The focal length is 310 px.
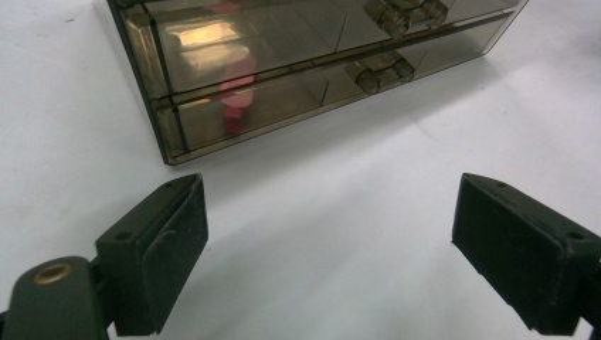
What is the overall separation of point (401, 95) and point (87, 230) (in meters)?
0.174

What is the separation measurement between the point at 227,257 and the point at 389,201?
0.077 metres

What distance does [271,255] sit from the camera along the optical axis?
4.82 inches

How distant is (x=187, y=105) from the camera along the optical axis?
0.370 feet

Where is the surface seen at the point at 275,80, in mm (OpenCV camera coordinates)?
(-11, -38, 129)

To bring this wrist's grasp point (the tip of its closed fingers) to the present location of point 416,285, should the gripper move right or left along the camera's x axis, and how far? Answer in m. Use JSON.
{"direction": "right", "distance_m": 0.038}

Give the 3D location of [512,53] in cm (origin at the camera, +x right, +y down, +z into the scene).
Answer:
(16.7, -9.3, 24.1)

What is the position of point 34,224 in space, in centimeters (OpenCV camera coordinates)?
(-9.8, 2.0, 11.3)

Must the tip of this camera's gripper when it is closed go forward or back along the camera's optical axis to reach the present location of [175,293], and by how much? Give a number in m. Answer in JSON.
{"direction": "back", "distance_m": 0.041}

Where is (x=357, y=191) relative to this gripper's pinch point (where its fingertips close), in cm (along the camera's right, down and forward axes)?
(1.7, 0.3, 3.2)

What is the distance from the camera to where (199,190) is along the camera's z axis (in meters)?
0.087

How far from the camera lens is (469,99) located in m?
0.198

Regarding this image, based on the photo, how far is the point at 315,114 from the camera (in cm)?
16.4

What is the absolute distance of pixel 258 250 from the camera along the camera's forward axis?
123mm

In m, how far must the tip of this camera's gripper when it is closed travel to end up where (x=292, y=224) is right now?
0.027

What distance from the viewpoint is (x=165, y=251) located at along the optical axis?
0.067m

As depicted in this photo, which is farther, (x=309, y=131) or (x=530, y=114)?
(x=530, y=114)

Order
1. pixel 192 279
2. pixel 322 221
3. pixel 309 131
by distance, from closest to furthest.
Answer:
pixel 192 279 < pixel 322 221 < pixel 309 131

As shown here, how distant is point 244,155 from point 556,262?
0.117 m

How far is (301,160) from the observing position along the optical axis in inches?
5.86

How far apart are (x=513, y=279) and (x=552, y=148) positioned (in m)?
0.160

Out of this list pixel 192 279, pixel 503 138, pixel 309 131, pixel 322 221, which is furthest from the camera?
pixel 503 138

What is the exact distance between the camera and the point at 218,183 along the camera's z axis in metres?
0.135

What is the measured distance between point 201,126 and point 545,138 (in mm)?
205

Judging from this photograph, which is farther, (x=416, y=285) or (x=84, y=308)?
(x=416, y=285)

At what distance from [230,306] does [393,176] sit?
0.314ft

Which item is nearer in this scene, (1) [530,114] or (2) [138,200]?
(2) [138,200]
